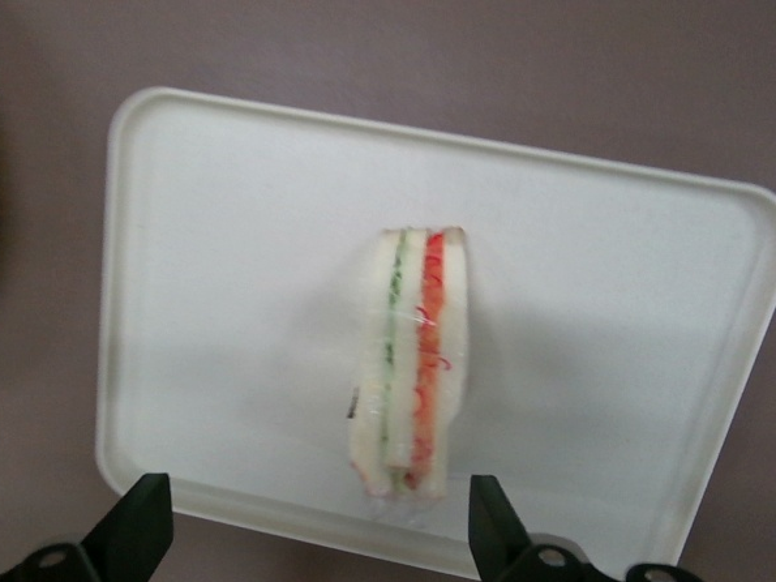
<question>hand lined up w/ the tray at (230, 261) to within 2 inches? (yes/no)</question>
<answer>no</answer>
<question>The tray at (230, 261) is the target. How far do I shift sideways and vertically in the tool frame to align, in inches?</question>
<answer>left: 2.7 inches / up: 2.5 inches</answer>
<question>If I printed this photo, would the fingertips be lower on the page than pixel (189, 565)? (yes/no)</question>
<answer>no</answer>
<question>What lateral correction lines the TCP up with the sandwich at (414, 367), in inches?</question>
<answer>right: 1.5 inches</answer>
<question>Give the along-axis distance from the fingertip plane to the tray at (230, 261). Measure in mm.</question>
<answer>159 millimetres</answer>
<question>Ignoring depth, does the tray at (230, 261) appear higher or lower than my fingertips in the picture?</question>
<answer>higher</answer>
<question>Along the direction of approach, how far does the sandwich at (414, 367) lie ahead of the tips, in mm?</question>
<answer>79 millimetres</answer>
